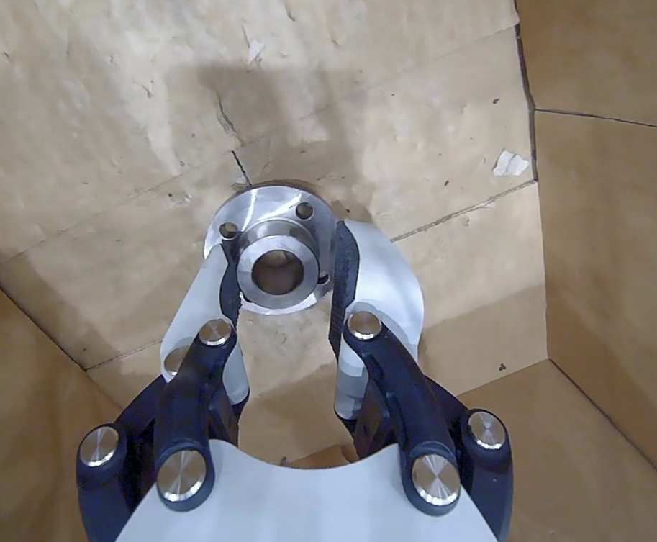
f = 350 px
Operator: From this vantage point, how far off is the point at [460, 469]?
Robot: Roughly 0.070 m.
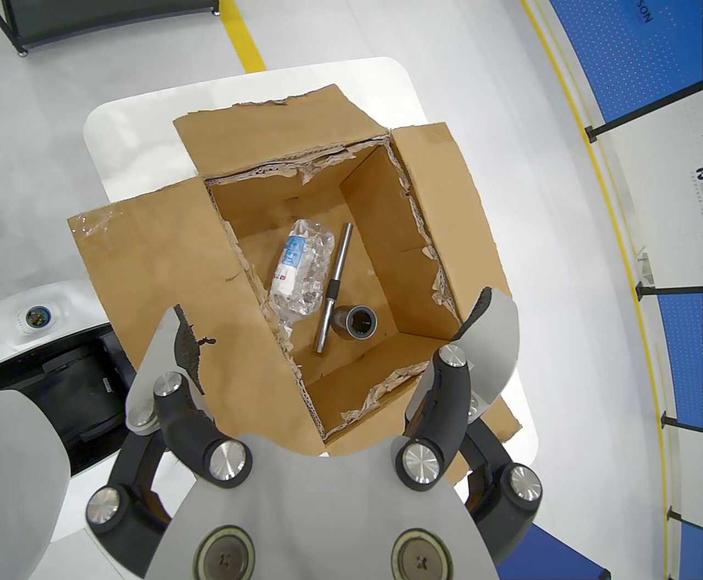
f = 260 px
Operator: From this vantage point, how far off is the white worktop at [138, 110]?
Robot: Roughly 0.368 m.
